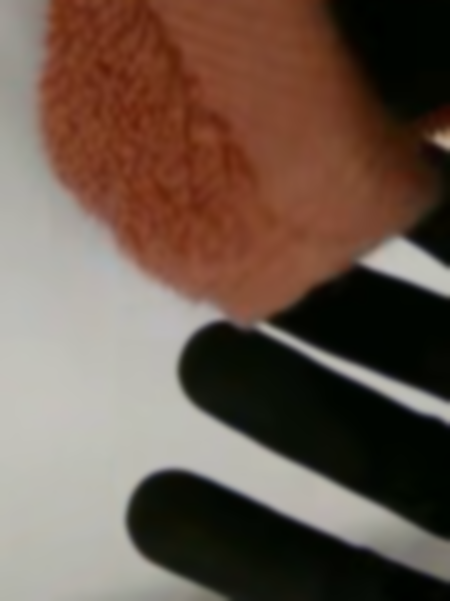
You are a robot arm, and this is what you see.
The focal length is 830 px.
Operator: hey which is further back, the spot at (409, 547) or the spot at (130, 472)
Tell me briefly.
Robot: My answer is the spot at (409, 547).
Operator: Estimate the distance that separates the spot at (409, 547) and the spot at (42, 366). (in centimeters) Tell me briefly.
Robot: It's about 36.1cm.
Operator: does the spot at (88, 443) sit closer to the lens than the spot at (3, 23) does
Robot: no
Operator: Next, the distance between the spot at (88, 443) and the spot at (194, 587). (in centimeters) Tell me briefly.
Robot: That's roughly 24.0cm.
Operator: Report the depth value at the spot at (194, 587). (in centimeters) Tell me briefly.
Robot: That's 64.0cm.
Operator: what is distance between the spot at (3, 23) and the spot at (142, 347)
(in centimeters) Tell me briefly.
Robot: Around 18.5cm.
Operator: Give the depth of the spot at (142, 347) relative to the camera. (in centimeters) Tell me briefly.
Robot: 39.8cm or so.
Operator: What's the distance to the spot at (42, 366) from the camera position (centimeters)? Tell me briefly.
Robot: I'd say 39.0cm.
